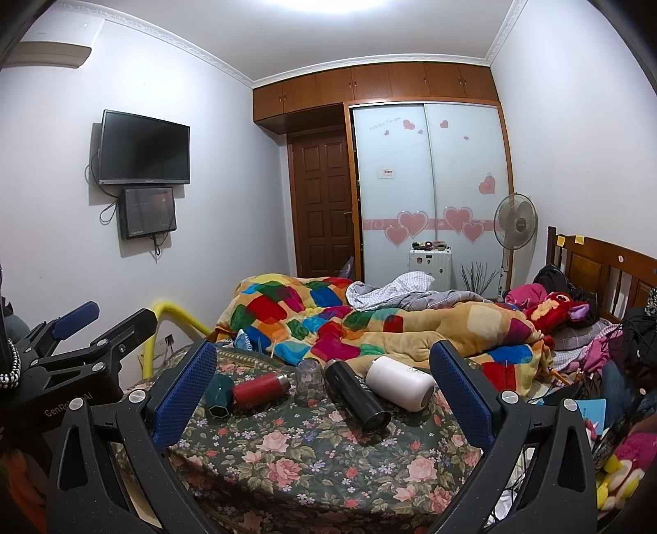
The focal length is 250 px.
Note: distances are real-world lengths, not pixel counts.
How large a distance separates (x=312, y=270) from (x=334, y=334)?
2408mm

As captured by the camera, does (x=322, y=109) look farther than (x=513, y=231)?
Yes

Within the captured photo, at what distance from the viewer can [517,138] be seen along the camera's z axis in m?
1.484

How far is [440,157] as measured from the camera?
196.4 centimetres

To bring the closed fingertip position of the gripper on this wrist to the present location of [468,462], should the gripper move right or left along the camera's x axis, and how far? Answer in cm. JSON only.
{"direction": "right", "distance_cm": 25.4}

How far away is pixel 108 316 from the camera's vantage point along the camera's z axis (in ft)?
3.329

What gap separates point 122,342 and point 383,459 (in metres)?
0.430

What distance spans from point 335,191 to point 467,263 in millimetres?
1723

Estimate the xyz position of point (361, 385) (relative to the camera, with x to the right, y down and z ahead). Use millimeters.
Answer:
(82, 229, 474)

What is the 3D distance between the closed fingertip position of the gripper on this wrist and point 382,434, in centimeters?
40.1

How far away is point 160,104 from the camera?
1.206 meters

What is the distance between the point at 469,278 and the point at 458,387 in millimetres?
2414

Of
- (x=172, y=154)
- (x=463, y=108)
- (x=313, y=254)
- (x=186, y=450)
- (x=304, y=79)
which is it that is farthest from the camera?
(x=313, y=254)

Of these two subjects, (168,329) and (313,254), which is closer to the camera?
(168,329)

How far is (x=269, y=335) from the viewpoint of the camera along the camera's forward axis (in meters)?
0.939

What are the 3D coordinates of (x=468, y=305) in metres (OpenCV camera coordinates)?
(0.520, 0.120, 0.781)

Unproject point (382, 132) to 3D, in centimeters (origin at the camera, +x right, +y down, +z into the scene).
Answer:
(58.5, -130.2, 207.9)

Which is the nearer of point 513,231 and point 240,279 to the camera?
point 513,231

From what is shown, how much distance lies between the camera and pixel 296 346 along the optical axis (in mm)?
898

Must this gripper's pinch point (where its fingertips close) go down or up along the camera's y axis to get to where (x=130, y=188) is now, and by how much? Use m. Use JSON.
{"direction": "up", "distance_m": 0.502}

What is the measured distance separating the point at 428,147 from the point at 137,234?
2374 mm

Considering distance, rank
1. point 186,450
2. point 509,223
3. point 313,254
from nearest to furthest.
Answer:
point 186,450, point 509,223, point 313,254

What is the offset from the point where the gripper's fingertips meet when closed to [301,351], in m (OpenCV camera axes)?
(-0.068, 0.246, 0.741)

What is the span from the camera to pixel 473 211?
77.73 inches

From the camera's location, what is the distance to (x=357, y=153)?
2.212 meters

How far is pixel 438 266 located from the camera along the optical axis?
188.6cm

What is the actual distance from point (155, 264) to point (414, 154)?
2.269 metres
